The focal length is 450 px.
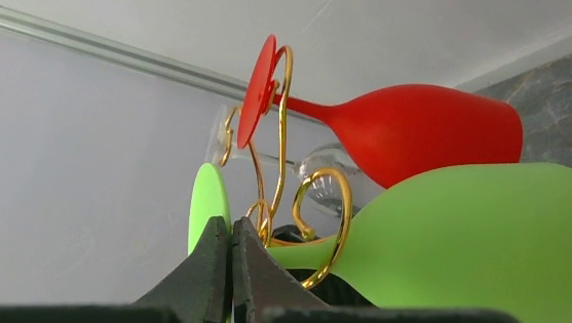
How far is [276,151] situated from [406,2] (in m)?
0.387

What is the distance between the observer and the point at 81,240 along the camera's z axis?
69.8 centimetres

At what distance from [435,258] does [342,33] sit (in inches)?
19.09

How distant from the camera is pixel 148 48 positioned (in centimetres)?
74.9

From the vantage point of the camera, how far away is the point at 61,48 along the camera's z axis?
2.389 feet

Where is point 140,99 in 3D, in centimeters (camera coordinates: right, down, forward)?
(-25.9, -10.9, 76.7)

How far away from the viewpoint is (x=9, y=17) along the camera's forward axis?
0.686 metres

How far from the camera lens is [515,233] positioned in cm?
18.1

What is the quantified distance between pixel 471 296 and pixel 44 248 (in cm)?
68.6

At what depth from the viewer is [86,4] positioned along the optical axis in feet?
2.111

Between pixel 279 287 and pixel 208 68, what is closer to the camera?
pixel 279 287

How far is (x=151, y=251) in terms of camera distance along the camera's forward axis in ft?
2.418

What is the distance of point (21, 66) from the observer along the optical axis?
0.700 m

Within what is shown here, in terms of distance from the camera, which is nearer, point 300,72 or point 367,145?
point 367,145

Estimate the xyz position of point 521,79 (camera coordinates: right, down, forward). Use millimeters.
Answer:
(276, -97, 562)

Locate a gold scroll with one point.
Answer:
(321, 226)

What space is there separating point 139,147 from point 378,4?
451 mm

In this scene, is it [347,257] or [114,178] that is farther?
[114,178]
